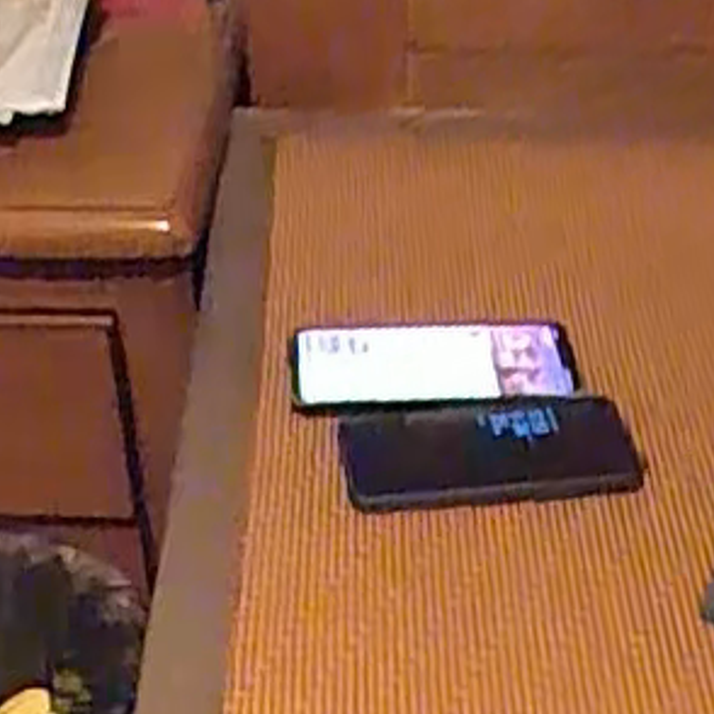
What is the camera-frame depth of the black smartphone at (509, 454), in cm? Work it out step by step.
Edges: (340, 467), (636, 444)
Physical size across the line of sight ~ 16.1 cm
Size in pixels = sqrt((636 - 340)**2 + (467 - 444)**2) = 297 px
Focal length ~ 1360 px
Distance = focal length * physical size / size in pixels = 1360 * 16.1 / 297 = 73.7 cm
